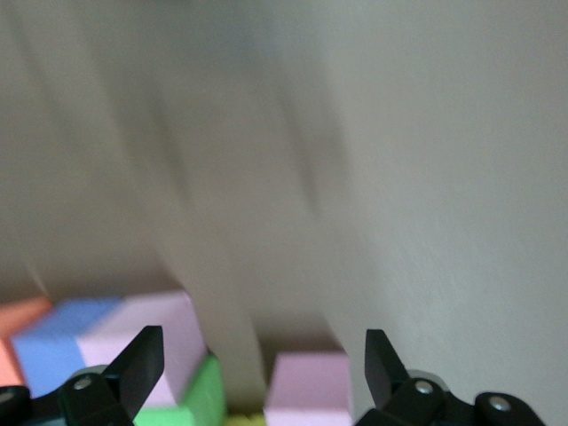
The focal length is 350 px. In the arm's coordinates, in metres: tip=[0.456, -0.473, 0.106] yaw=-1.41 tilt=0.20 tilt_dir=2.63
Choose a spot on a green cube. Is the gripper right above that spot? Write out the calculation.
Green cube: at (201, 407)
Spot straight below the gripper: (291, 261)
Offset right in the image ≈ -0.070 m
Offset up in the image ≈ -0.112 m
Image right, in the arm's axes = (cos(yaw), sin(yaw)) = (cos(-1.41), sin(-1.41)) = (0.160, -0.987)
Image up, in the arm's axes = (-sin(yaw), cos(yaw)) = (0.987, 0.160)
Move = offset right * image right + offset up * image up = -0.070 * (0.160, -0.987) + (-0.112) * (0.987, 0.160) = (-0.122, 0.051) m
Goal = tip + move = (0.456, -0.473) + (-0.122, 0.051) = (0.334, -0.422) m
Distance to move = sqrt((-0.122)^2 + 0.051^2) = 0.132 m
Lined up (within 0.02 m)? 0.132 >= 0.02, so no
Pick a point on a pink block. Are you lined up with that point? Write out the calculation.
Pink block: at (311, 386)
Spot straight below the gripper: (291, 261)
Offset right in the image ≈ 0.017 m
Offset up in the image ≈ -0.088 m
Image right, in the arm's axes = (cos(yaw), sin(yaw)) = (cos(-1.41), sin(-1.41)) = (0.160, -0.987)
Image up, in the arm's axes = (-sin(yaw), cos(yaw)) = (0.987, 0.160)
Move = offset right * image right + offset up * image up = 0.017 * (0.160, -0.987) + (-0.088) * (0.987, 0.160) = (-0.084, -0.031) m
Goal = tip + move = (0.456, -0.473) + (-0.084, -0.031) = (0.372, -0.504) m
Distance to move = sqrt((-0.084)^2 + (-0.031)^2) = 0.090 m
Lined up (within 0.02 m)? 0.090 >= 0.02, so no
